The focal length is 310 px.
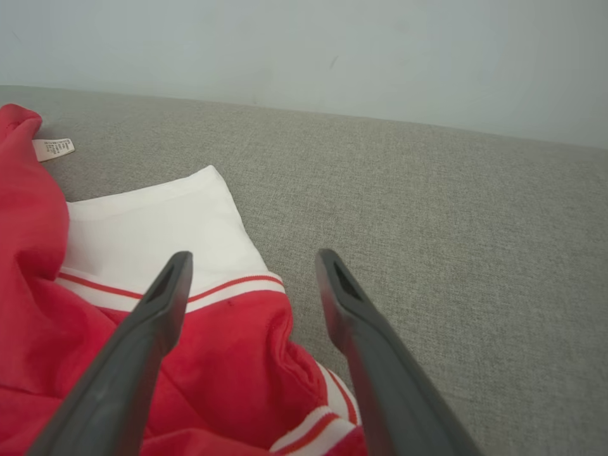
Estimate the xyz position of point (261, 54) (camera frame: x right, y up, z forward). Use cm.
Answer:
(-6.1, 25.3, 44.5)

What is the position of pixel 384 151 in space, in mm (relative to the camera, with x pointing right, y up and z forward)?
(68, 65, 276)

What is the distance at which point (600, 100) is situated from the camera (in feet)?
1.353

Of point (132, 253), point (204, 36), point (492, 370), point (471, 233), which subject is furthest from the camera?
point (204, 36)

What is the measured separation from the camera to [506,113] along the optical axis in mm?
447

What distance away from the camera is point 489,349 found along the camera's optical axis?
163mm

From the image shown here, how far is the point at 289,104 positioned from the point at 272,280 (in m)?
0.397

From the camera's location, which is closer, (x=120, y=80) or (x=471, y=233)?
(x=471, y=233)

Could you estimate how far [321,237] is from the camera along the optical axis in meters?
0.201

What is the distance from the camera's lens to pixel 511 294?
0.185 metres

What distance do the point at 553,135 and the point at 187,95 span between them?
0.549 m

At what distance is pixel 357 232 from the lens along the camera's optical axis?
0.207 meters

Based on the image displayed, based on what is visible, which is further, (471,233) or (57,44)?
(57,44)

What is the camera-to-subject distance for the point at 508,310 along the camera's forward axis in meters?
0.178

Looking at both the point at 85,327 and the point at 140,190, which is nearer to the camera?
the point at 85,327

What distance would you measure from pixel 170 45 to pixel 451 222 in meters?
0.476

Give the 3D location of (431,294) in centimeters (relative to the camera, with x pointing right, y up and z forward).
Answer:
(6.9, -3.6, 18.1)

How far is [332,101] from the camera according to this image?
0.479m

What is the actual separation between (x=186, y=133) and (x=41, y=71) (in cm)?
50.8

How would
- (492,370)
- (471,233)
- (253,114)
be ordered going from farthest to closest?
(253,114), (471,233), (492,370)

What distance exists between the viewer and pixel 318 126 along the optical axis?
0.310 meters

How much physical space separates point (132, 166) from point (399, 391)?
9.82 inches

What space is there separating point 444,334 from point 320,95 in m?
0.403
